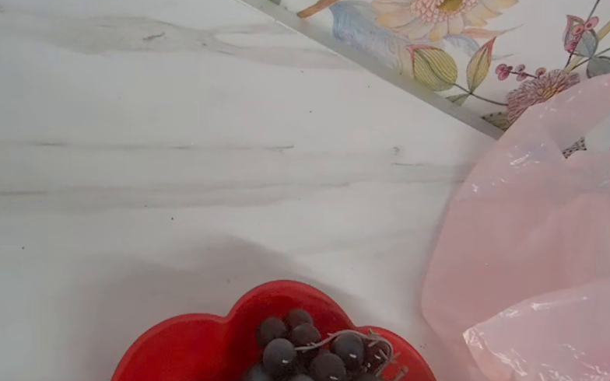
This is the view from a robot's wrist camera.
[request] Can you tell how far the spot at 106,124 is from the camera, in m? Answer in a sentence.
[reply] The distance between the lens and the spot at 106,124 is 0.352 m.
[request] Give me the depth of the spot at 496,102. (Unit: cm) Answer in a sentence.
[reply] The spot at 496,102 sits 63.0 cm from the camera.
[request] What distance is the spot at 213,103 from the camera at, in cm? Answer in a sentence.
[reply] The spot at 213,103 sits 41.1 cm from the camera.
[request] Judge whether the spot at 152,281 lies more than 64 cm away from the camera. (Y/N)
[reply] N
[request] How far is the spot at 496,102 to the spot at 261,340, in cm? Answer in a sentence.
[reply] The estimated distance from the spot at 261,340 to the spot at 496,102 is 45.9 cm.
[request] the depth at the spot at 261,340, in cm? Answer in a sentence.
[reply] The spot at 261,340 appears at a camera distance of 27.9 cm.
